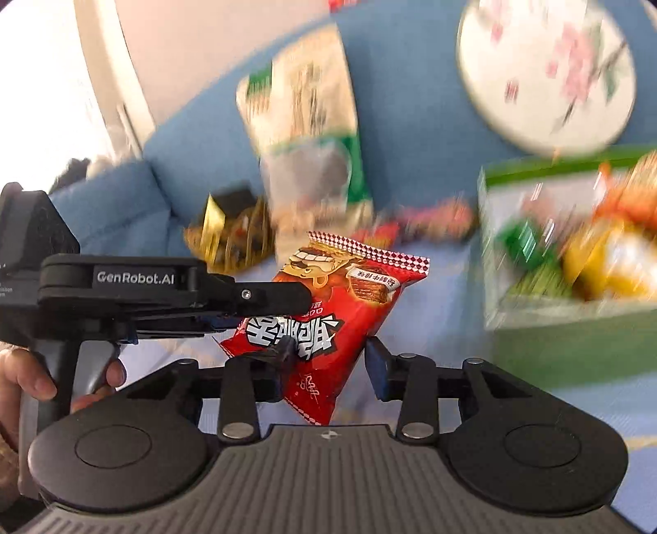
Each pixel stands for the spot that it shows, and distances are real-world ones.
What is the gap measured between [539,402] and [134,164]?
0.799 m

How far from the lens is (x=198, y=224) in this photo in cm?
43.2

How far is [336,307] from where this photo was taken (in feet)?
0.460

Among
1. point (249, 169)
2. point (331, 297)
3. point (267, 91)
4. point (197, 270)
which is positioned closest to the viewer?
point (197, 270)

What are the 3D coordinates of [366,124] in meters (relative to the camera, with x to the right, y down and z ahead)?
(0.043, -0.185, 0.356)

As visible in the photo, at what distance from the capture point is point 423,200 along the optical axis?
35.7cm

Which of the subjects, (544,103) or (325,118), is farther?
(325,118)

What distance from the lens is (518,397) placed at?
0.219 ft

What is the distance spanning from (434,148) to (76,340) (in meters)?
0.374

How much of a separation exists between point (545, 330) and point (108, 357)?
25.0 cm

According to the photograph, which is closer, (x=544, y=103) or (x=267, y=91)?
(x=544, y=103)

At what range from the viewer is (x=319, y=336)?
0.134 m

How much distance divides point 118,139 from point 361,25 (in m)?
0.777

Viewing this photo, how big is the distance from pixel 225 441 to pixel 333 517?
0.092 feet

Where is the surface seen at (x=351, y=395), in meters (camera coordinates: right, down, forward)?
(0.013, 0.085, 0.196)

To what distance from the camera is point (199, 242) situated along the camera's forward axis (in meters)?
0.420

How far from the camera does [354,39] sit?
325 millimetres

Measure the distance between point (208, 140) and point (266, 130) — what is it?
0.213m

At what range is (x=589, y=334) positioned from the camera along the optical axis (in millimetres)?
135

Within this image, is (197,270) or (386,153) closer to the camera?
(197,270)

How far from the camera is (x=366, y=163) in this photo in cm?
37.6

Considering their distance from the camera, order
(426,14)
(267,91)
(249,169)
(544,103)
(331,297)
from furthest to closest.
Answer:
(249,169) → (267,91) → (426,14) → (544,103) → (331,297)

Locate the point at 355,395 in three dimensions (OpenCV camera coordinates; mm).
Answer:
(16, 85, 195)
